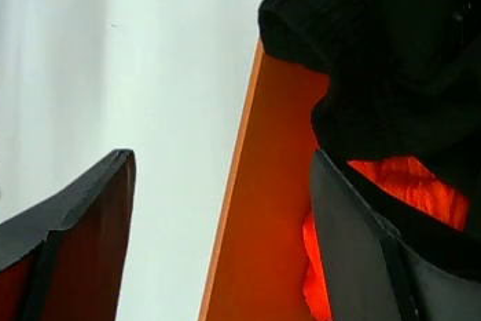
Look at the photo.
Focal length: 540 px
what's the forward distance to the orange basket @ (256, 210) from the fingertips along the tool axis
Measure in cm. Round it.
About 5 centimeters along the axis.
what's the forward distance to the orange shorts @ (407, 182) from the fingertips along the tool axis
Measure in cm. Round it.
About 5 centimeters along the axis.
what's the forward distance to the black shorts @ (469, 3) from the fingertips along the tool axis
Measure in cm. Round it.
About 9 centimeters along the axis.
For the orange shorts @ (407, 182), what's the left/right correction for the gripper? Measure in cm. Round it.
It comes to 9 centimeters right.
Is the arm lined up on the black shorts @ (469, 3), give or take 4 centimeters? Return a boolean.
false
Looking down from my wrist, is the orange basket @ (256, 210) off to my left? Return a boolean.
false
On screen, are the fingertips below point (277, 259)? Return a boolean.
False.
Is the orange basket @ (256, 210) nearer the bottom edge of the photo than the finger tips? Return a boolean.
True.
